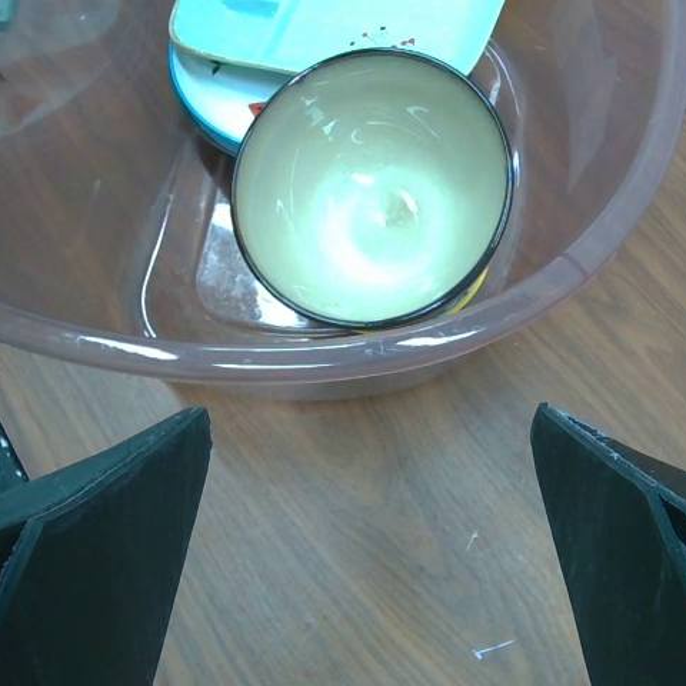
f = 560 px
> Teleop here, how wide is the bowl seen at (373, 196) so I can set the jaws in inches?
about 5.1 inches
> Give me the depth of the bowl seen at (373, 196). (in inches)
about 12.1 inches
